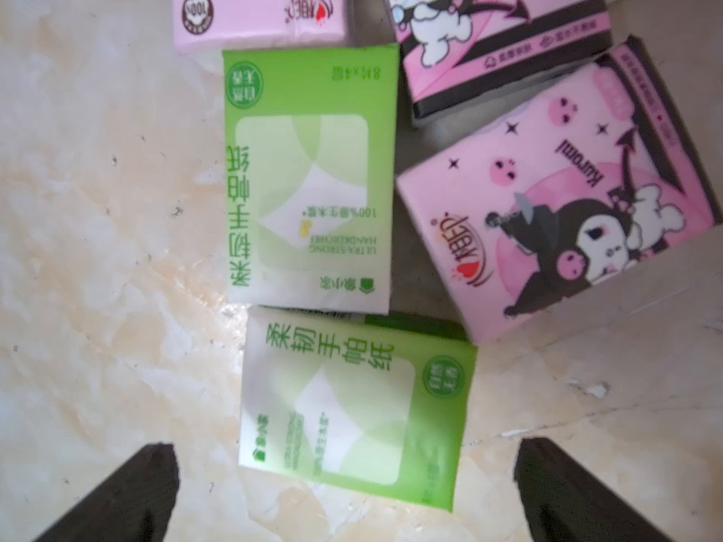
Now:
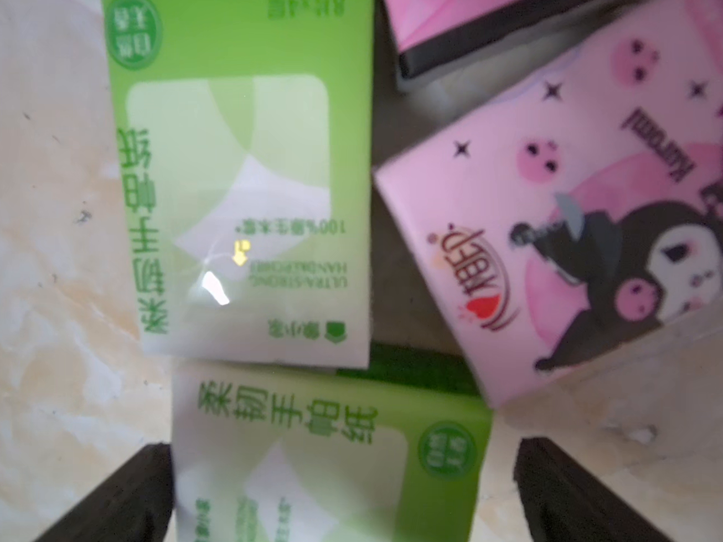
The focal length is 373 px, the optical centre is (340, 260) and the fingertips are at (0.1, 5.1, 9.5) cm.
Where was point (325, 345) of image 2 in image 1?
[359, 295]
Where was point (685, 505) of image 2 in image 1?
[635, 450]
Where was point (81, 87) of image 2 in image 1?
[185, 119]
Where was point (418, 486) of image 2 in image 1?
[422, 403]
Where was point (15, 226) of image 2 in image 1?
[124, 217]
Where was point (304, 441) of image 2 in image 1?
[340, 367]
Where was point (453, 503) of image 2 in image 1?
[448, 418]
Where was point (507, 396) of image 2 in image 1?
[487, 336]
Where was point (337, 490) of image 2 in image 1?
[363, 407]
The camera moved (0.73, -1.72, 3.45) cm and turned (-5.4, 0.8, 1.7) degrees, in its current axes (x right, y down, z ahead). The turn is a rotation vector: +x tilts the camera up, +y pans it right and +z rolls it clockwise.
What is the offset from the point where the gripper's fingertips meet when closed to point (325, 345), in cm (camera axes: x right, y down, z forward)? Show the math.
Match in image 1: (359, 295)
Lens distortion: small
Without the rotation = (359, 295) rotated by (5.4, -0.8, -1.7) degrees = (354, 259)
Parallax in y = 259 - 345 = -86 px
Pixels from centre = 259 - 260 = -1 px
Depth = (focal length * move down - pixels from centre * move ahead) / parallax = (373 * (-1.72) - (-1) * 3.45) / (-86) = (-641.56 - (-3.45)) / (-86) = -638.11 / (-86) = 7.4 cm
Right of the camera = (x - centre x) * depth / focal length = (325 - 340) * 7.4 / 373 = -0.3 cm
Down from the camera = (y - centre y) * depth / focal length = (345 - 260) * 7.4 / 373 = 1.7 cm
From the fingertips = (right, down, depth) - fingertips = (-0.3, 1.7, 7.4) - (0.1, 5.1, 9.5) = (-0.4, -3.4, -2.1) cm
Between the fingers? no
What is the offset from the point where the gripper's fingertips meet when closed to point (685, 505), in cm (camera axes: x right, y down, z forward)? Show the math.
Match in image 1: (635, 450)
Lens distortion: small
Without the rotation = (635, 450) rotated by (5.4, -0.8, -1.7) degrees = (620, 398)
Parallax in y = 398 - 505 = -107 px
Pixels from centre = 398 - 260 = 138 px
Depth = (focal length * move down - pixels from centre * move ahead) / parallax = (373 * (-1.72) - 138 * 3.45) / (-107) = (-641.56 - 476.1) / (-107) = -1117.66 / (-107) = 10.4 cm
Right of the camera ≈ 9.7 cm
Down from the camera ≈ 6.4 cm
From the fingertips = (right, down, depth) - fingertips = (9.7, 6.4, 10.4) - (0.1, 5.1, 9.5) = (9.6, 1.3, 0.9) cm
Between the fingers? no
